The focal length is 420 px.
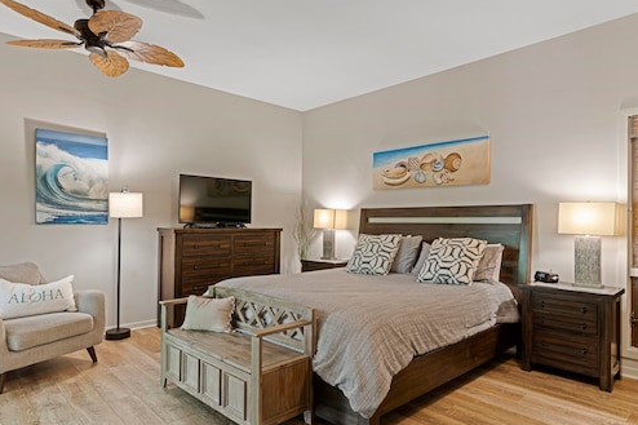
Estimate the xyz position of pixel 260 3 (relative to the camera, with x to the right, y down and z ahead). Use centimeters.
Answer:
(-45, -161, 333)

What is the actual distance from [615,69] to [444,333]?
2.65 metres

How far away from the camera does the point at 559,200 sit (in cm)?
368

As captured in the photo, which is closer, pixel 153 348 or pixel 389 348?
pixel 389 348

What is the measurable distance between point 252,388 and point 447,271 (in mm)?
1986

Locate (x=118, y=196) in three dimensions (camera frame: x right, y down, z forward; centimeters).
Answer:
(-204, -15, 444)

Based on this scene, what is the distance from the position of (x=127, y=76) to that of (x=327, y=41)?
2.36 m

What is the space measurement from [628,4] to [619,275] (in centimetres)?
213

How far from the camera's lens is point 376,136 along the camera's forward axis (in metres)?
5.36

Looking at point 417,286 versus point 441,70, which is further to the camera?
point 441,70

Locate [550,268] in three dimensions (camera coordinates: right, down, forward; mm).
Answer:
(2133, 511, 3705)

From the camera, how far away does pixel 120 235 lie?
4644 millimetres

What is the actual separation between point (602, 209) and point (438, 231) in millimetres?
1632

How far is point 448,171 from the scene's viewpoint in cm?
453

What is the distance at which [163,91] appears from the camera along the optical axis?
5097 mm

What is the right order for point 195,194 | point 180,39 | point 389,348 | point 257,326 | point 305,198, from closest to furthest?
point 389,348, point 257,326, point 180,39, point 195,194, point 305,198

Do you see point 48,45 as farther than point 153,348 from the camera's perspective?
No

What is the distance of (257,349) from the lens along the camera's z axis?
222cm

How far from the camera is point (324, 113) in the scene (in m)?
6.12

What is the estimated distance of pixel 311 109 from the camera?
632 cm

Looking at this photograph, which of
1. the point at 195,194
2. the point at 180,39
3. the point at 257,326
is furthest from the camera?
the point at 195,194

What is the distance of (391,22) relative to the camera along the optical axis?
11.7 feet

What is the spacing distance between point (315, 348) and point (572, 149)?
2883 millimetres
